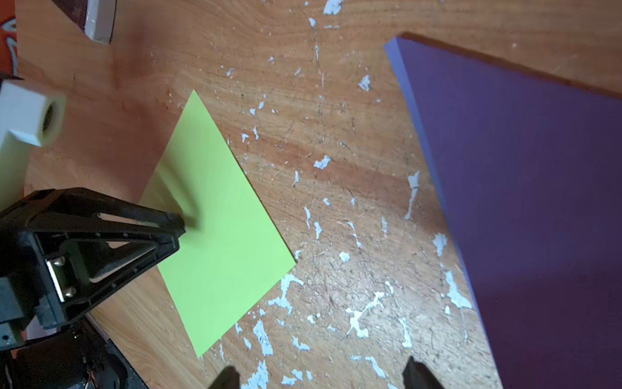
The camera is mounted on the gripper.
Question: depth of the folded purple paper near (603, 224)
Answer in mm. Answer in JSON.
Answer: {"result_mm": 101}

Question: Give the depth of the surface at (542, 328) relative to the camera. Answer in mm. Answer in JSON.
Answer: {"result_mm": 113}

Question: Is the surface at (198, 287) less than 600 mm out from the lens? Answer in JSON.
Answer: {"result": true}

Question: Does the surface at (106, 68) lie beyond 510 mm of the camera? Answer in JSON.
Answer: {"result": false}

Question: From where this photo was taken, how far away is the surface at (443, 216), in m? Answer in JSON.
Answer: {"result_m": 0.133}

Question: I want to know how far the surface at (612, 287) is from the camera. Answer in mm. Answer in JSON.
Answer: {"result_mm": 100}

